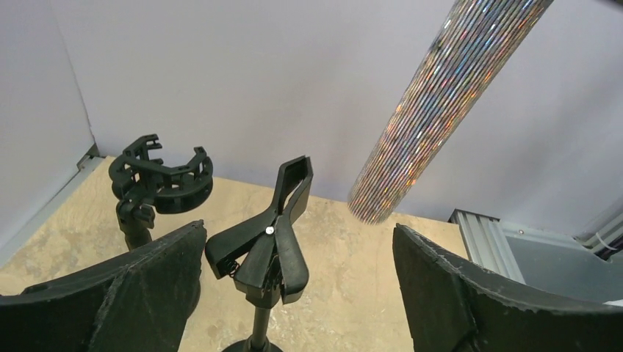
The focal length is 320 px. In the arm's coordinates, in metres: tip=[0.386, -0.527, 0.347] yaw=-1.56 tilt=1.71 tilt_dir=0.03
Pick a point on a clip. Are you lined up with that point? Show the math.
Clip: pixel (268, 235)
Where the gripper would land if lowered vertically: (297, 243)
Gap right in the picture ≈ -0.014 m
Gap up in the picture ≈ 0.003 m
Picture right, in the arm's axes = (cos(yaw), sin(yaw)) = (cos(-1.56), sin(-1.56)) = (0.011, -1.000)
Picture up, in the arm's axes = (-sin(yaw), cos(yaw)) = (1.000, 0.011)
Move = gap right × picture right + gap up × picture up = -0.014 × (0.011, -1.000) + 0.003 × (1.000, 0.011) = (0.003, 0.014) m
Target = tip + move = (0.386, -0.527) + (0.003, 0.014) = (0.389, -0.513) m
Distance to move = √(0.003² + 0.014²) = 0.014 m
Lined up (within 0.02 m)? 0.014 < 0.02, so yes
